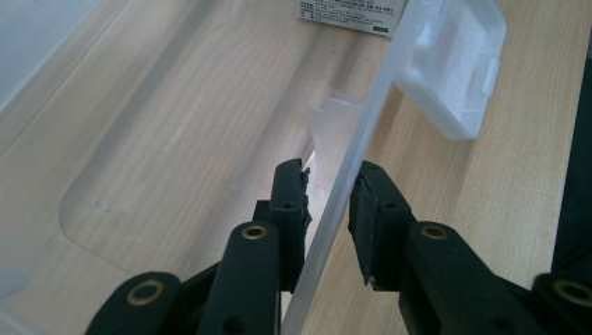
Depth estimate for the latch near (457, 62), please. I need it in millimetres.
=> 130 mm
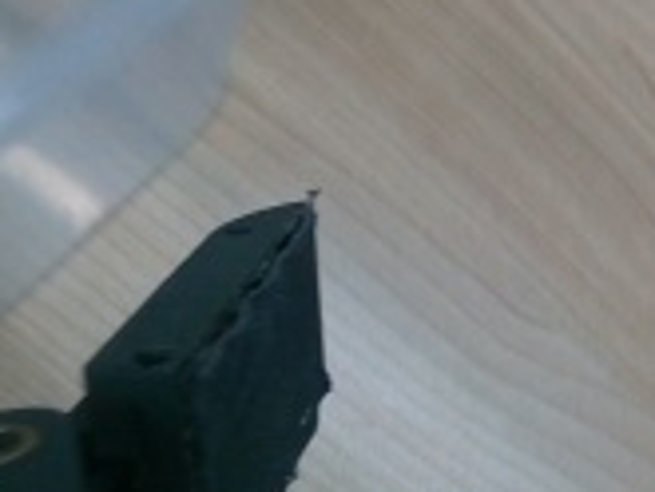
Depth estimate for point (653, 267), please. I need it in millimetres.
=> 253 mm
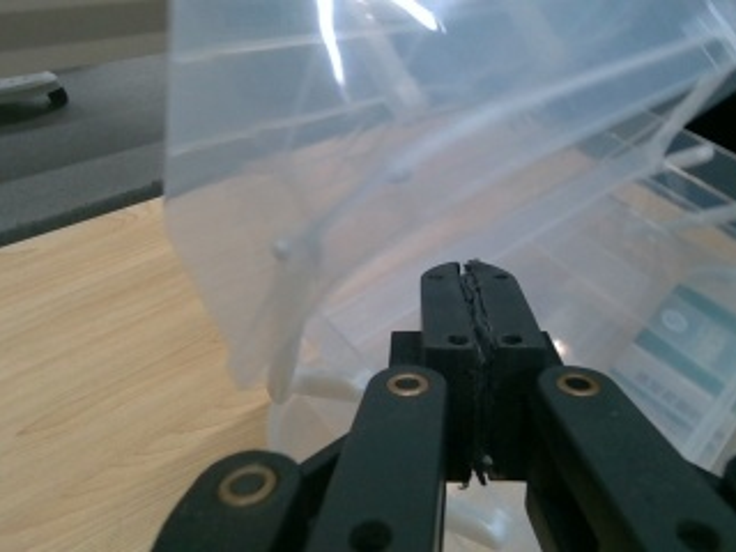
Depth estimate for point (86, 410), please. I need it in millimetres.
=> 338 mm
